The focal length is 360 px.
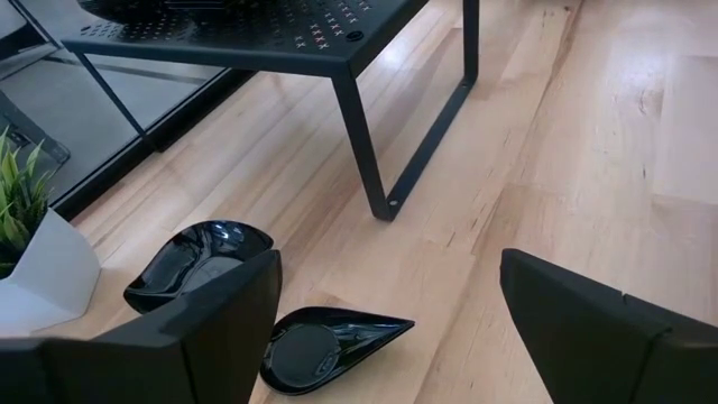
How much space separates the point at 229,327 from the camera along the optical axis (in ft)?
0.239

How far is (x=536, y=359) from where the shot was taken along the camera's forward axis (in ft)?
0.292

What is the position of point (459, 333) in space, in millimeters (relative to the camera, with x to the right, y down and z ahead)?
(59, 77, 219)

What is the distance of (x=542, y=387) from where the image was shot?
191mm

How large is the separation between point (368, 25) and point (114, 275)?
0.960 feet

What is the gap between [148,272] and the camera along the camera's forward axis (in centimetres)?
26.9

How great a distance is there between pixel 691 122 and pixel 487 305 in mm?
235

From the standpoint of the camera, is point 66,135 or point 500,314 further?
point 66,135

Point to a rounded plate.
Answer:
[198, 264]

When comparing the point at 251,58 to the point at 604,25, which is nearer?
the point at 251,58

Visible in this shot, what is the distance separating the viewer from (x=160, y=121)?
0.450 metres

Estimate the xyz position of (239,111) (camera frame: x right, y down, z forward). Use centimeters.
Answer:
(-15.3, -11.8, 45.5)

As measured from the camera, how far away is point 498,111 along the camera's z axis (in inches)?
13.70

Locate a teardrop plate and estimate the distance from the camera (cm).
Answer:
(325, 348), 21.9 cm

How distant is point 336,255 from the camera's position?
277 millimetres

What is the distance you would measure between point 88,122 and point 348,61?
2.968 metres

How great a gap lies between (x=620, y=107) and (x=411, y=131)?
0.185 metres

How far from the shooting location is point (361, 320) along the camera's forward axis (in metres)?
0.216

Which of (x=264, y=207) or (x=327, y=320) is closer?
(x=327, y=320)
